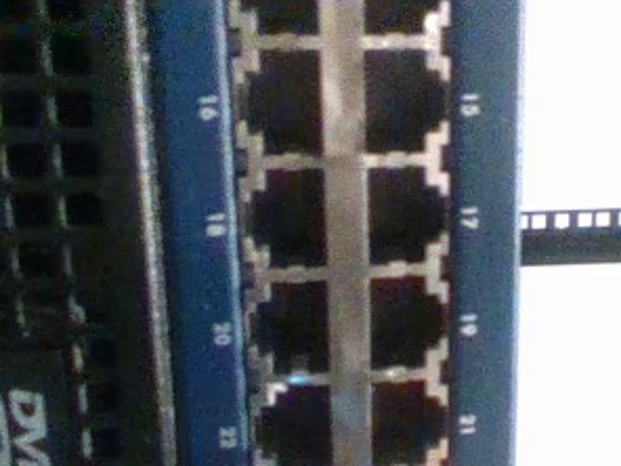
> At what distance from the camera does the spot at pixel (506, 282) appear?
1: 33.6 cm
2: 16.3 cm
2
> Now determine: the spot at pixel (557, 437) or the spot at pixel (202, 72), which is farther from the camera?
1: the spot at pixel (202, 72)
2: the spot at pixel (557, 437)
2
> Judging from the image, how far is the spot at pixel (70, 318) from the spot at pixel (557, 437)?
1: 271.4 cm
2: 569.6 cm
1
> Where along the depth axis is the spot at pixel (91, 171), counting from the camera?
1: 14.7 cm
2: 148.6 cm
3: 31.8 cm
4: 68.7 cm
1
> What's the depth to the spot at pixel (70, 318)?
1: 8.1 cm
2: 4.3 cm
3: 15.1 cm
3
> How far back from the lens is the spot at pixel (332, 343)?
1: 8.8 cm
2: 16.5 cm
2
